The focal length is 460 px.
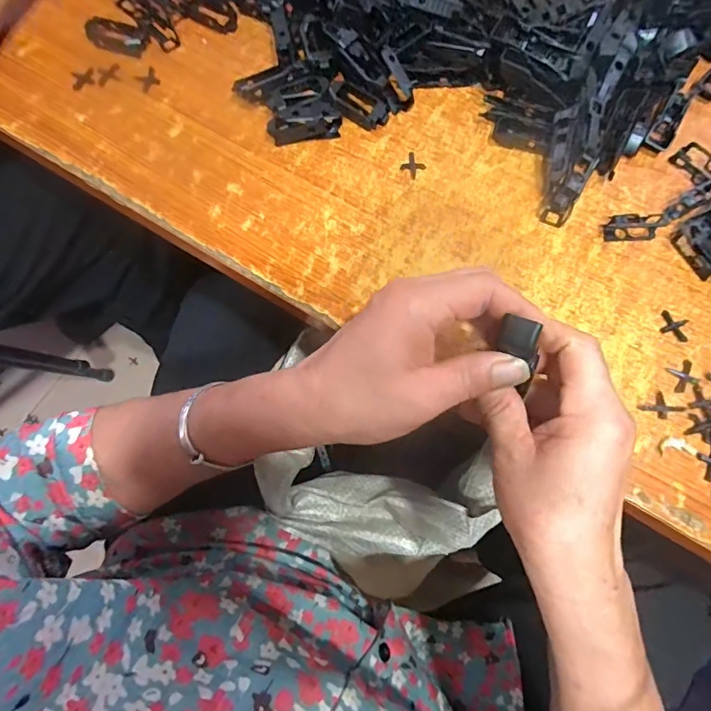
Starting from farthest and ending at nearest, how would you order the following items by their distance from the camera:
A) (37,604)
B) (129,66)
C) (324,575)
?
1. (324,575)
2. (129,66)
3. (37,604)

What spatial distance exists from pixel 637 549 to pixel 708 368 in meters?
0.178

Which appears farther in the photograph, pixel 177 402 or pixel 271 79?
pixel 271 79

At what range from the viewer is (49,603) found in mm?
195

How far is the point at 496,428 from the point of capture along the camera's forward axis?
0.800ft

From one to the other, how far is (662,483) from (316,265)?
0.875 ft

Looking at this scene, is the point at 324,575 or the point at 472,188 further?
the point at 324,575

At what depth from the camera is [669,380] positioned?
30.4 cm

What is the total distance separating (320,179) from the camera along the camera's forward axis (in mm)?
353

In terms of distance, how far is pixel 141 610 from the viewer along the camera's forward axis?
0.244 metres

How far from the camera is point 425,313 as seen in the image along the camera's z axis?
21.4 centimetres

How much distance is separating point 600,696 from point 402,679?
19.2 cm

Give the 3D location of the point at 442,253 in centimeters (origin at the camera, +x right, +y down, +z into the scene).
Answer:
(6.4, -7.5, 33.4)

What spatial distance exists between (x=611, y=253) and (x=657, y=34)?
19.4cm

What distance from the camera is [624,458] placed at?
21.1cm

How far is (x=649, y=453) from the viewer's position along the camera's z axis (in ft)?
0.955

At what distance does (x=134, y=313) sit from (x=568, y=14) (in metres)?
0.554

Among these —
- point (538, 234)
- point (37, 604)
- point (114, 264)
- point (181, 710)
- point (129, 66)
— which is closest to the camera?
point (37, 604)

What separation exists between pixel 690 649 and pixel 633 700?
232 mm

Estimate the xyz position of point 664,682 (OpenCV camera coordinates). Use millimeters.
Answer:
(249, 263, 374)

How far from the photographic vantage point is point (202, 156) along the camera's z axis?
362mm

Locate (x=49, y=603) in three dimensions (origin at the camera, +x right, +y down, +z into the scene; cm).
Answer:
(-12.6, 10.2, 19.5)
